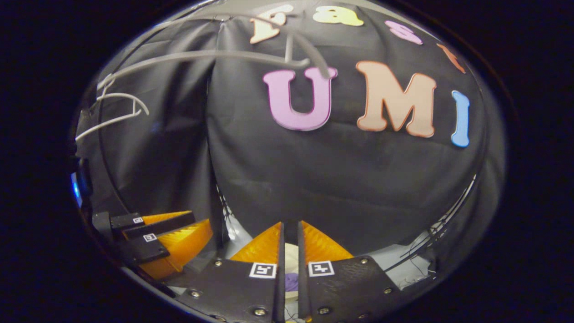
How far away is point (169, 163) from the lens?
0.49 metres

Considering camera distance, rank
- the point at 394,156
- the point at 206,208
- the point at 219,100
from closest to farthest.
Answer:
the point at 394,156 < the point at 219,100 < the point at 206,208

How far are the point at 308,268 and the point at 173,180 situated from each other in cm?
71.2

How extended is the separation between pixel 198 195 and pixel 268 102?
0.62 m

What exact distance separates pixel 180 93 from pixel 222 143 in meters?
0.36

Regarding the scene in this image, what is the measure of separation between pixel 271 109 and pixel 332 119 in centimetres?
24.7

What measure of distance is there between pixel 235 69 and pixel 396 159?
82.7 centimetres

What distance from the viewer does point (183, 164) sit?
558 millimetres

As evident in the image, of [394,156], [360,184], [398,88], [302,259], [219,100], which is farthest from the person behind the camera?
[219,100]

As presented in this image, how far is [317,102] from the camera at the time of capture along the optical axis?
1.583ft

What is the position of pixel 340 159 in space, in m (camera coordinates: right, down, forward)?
(0.202, -0.009, 0.517)

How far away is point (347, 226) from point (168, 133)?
3.103ft

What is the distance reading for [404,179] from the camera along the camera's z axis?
43.5cm

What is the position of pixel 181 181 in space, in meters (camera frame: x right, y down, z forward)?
(-0.512, 0.105, 0.562)

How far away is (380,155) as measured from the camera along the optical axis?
1.485 feet

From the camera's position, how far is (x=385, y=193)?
18.97 inches

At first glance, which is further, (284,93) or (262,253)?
(284,93)

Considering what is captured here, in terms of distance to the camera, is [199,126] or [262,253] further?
[199,126]

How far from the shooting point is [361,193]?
520 millimetres

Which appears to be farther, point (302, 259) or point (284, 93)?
point (284, 93)

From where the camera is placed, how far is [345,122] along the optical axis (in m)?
0.47

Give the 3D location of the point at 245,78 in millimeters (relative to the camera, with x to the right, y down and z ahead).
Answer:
(-191, -434, 541)

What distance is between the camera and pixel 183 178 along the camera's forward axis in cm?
57.3
